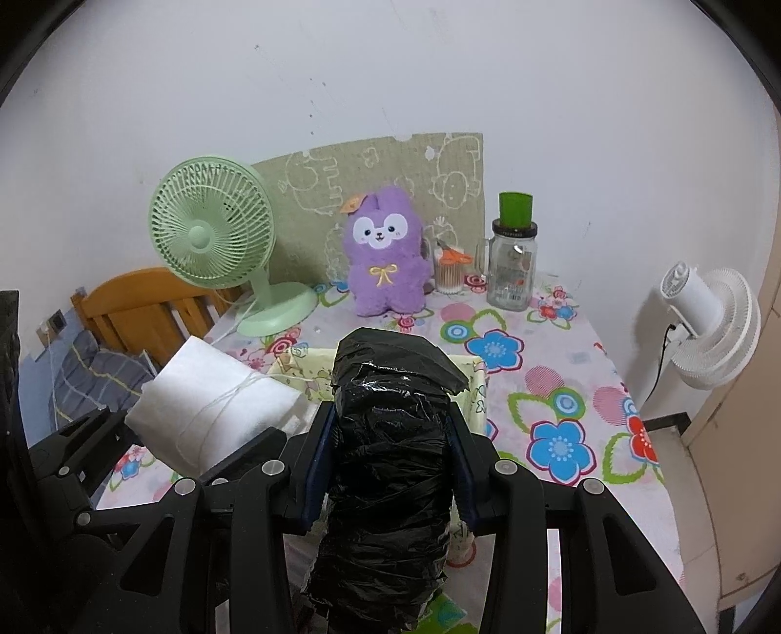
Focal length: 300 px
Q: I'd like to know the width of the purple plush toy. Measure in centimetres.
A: 12.1 cm.
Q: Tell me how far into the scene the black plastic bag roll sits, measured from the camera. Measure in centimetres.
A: 6.7 cm.
